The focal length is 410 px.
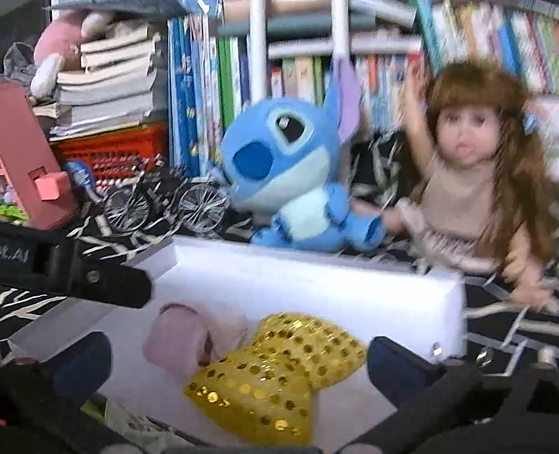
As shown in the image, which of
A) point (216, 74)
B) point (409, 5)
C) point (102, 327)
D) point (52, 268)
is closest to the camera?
point (52, 268)

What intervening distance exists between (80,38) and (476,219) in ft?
2.163

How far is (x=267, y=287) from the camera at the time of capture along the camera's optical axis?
389mm

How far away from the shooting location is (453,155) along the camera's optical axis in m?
0.385

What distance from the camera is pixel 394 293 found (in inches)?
14.01

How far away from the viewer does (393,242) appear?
0.477 metres

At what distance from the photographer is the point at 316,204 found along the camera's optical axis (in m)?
0.446

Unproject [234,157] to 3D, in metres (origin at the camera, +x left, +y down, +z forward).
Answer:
(0.049, -0.076, 0.441)

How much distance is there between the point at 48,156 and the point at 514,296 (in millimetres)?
670

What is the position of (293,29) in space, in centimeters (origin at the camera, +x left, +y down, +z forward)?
(-2.3, -26.4, 50.6)

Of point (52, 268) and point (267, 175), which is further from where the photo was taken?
point (267, 175)

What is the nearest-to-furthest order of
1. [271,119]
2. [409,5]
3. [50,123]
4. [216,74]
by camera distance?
[271,119] → [409,5] → [216,74] → [50,123]

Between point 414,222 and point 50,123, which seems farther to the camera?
point 50,123

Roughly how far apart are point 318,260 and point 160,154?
32.1 centimetres

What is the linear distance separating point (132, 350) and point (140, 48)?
1.540 ft

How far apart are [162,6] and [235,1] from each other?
104 millimetres

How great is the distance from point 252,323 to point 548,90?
488 mm

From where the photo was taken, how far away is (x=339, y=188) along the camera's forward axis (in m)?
0.450

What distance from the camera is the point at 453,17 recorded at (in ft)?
1.542

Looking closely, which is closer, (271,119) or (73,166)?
(271,119)

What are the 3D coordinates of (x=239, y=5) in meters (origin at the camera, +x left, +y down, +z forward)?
(0.051, -0.318, 0.527)

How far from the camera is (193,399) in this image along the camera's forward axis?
0.754 ft

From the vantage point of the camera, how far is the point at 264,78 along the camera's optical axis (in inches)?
20.46
